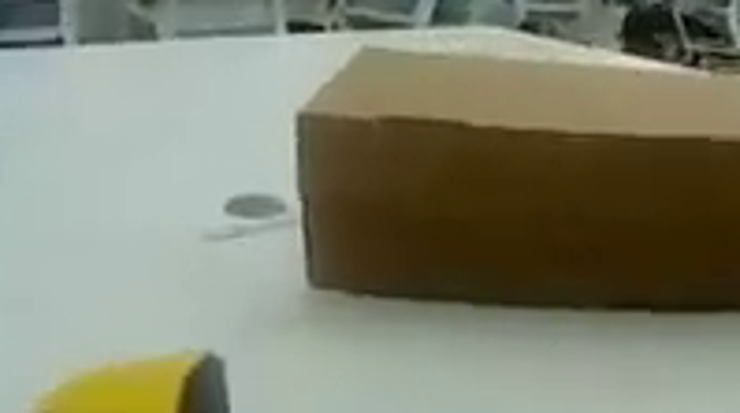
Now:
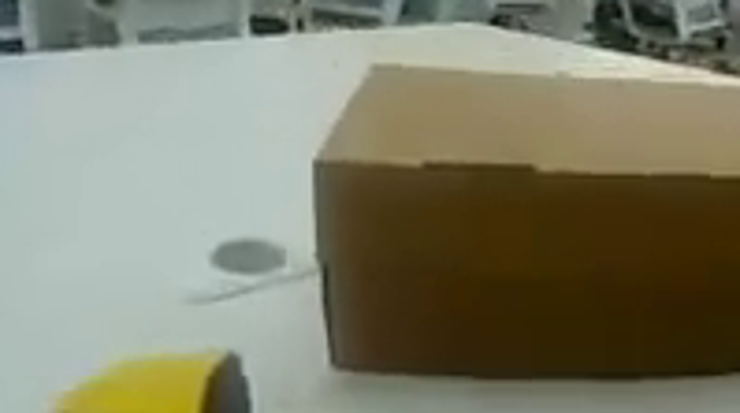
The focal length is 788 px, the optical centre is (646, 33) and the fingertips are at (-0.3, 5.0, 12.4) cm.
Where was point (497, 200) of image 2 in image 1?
[444, 151]
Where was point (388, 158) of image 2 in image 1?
[350, 112]
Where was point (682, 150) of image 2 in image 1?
[598, 114]
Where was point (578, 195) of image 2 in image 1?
[510, 148]
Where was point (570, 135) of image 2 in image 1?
[503, 98]
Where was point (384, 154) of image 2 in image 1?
[348, 109]
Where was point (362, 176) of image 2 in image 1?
[330, 127]
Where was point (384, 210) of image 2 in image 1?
[351, 156]
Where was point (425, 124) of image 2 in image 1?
[386, 87]
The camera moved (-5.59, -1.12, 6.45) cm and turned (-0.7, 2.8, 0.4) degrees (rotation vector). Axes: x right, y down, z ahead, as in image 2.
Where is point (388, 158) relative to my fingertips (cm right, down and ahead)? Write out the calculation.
Same point in image 1: (350, 112)
Lens distortion: too large to triangulate
Depth by eye ≈ 26.7 cm
Right of the camera ≈ -9.2 cm
Down from the camera ≈ 4.4 cm
From the fingertips = (right, down, depth) − fingertips = (-9.2, 4.4, 26.7) − (-0.3, 5.0, 12.4) = (-8.9, -0.6, 14.3) cm
Would closing now pinch that exact spot? no
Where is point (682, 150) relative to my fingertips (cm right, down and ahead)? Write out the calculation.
Same point in image 1: (598, 114)
Lens distortion: small
Corrected for the turn = (598, 114) rotated by (0.7, -2.8, -0.4) degrees = (560, 105)
Shift in x = 560 − 682 = -122 px
Pixels from centre = 560 − 646 = -86 px
Depth = (focal length × move right − pixels from centre × move ahead) / shift = (788 × (-5.59) − (-86) × 6.45) / (-122) = (-4404.92 − (-554.7)) / (-122) = -3850.22 / (-122) = 31.6 cm
Right of the camera = (x − centre x) × depth / focal length = (682 − 646) × 31.6 / 788 = 1.4 cm
Down from the camera = (y − centre y) × depth / focal length = (150 − 33) × 31.6 / 788 = 4.7 cm
From the fingertips = (right, down, depth) − fingertips = (1.4, 4.7, 31.6) − (-0.3, 5.0, 12.4) = (1.7, -0.3, 19.2) cm
Would closing now pinch that exact spot? no
